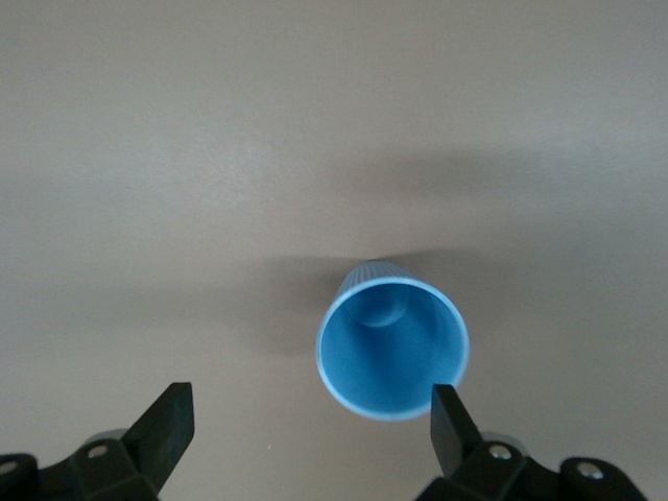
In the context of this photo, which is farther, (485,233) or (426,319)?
(485,233)

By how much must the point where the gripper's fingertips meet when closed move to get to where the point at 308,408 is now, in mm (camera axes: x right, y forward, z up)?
(-14, 175, -67)

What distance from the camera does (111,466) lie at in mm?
99

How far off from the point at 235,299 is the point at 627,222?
31.0 cm

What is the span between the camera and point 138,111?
292 millimetres

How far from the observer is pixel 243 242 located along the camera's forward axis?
0.31 m

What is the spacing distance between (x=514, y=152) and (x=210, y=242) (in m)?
0.24

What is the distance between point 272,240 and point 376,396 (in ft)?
0.46

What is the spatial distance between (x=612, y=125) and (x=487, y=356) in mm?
198

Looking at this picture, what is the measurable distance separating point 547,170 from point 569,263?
0.247ft

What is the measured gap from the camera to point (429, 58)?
28.6cm

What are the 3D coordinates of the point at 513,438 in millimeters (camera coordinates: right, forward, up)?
(151, 345, -158)

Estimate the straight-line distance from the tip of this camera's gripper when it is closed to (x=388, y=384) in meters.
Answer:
0.10

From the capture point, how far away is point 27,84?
28.8 centimetres

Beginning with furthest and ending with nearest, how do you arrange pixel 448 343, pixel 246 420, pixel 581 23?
pixel 246 420
pixel 581 23
pixel 448 343

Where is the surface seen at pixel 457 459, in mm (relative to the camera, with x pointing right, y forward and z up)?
(35, 116, -59)

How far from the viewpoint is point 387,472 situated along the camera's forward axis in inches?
13.83

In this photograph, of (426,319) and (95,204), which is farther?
(95,204)

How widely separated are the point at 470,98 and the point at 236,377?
0.28 metres

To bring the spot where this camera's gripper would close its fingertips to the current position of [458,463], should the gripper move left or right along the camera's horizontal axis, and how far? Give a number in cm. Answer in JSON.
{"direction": "right", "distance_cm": 4.5}

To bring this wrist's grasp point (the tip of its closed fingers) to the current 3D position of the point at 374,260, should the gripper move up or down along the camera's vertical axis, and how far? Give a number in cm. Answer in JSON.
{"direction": "up", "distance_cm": 5.8}

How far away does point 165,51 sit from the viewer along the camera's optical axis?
11.21 inches

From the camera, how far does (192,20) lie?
11.06 inches

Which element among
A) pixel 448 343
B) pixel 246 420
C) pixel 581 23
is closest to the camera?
pixel 448 343

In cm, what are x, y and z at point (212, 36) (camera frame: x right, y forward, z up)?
(-8.8, 28.3, 15.4)

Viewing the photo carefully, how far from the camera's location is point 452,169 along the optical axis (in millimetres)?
301

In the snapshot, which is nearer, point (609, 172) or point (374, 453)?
point (609, 172)
